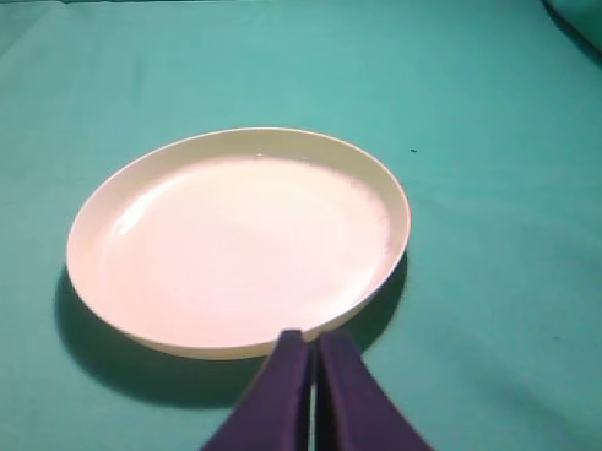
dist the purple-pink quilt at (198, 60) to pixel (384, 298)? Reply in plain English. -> This image doesn't seem to have a purple-pink quilt in it.
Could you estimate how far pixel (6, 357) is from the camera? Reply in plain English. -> The z-distance from the camera to pixel (6, 357) is 301 millimetres.
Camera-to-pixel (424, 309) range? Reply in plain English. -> The camera depth at pixel (424, 309) is 308 millimetres.
